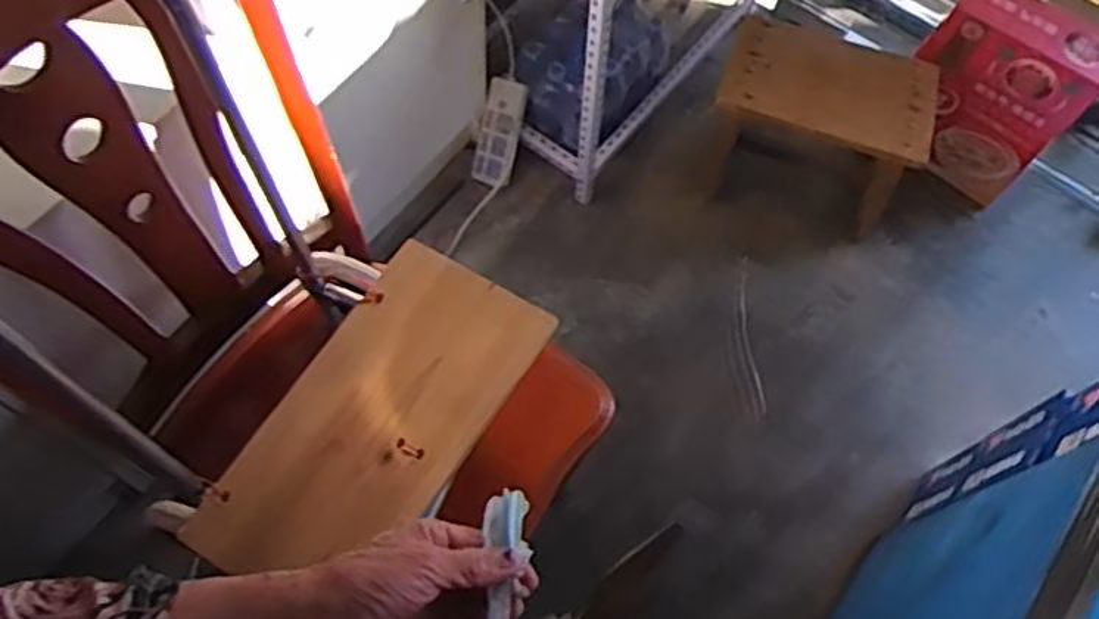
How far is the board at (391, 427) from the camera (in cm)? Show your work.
Edge pixels: (475, 272), (237, 574)
True size: about 35.8 cm
Apparent size = sqrt((475 - 237)^2 + (574 - 272)^2) = 385 px
Focal length: about 900 px
Depth = focal length * true size / apparent size = 900 * 35.8 / 385 = 83.7 cm
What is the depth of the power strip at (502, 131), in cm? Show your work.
Edge pixels: (509, 79), (489, 186)
True size: about 21.0 cm
Apparent size = sqrt((509 - 489)^2 + (186 - 79)^2) = 109 px
Depth = focal length * true size / apparent size = 900 * 21.0 / 109 = 173.4 cm
